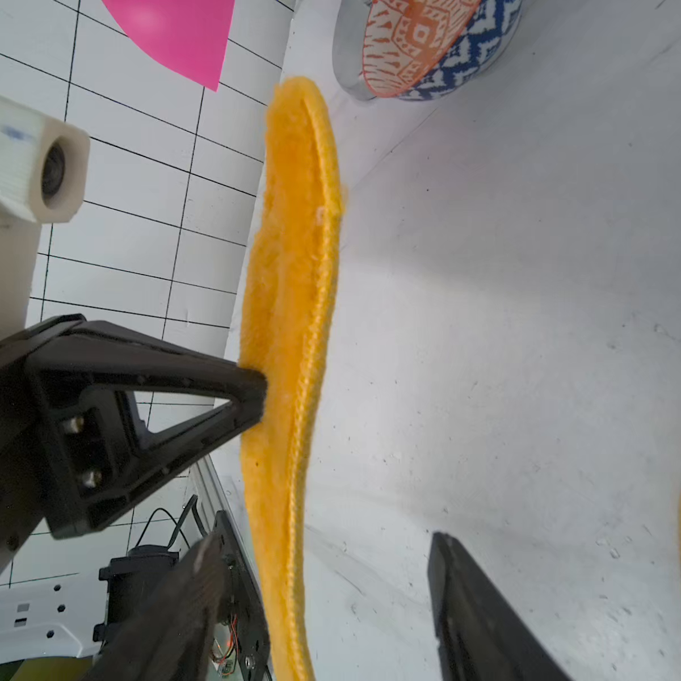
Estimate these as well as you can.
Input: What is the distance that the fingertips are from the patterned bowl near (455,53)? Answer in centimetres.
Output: 22.8 cm
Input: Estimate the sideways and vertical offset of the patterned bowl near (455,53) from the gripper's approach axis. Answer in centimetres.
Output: right: 6.6 cm; up: 12.5 cm
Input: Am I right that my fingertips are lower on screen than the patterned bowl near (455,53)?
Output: yes
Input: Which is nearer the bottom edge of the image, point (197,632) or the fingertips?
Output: point (197,632)
